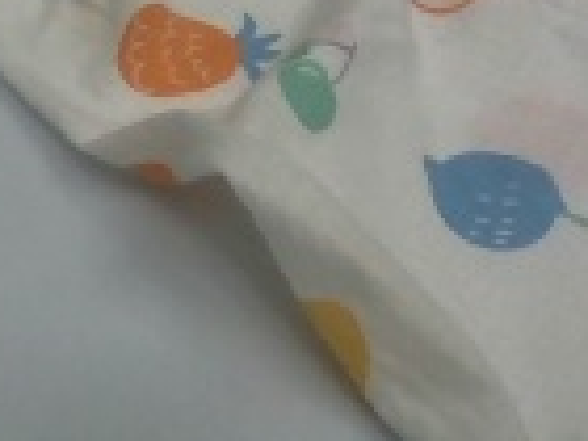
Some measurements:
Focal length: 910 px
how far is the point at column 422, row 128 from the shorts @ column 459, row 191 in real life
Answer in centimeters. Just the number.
1.9
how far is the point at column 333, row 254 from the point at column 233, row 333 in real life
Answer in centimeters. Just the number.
2.3
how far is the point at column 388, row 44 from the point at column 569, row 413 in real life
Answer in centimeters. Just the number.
10.3
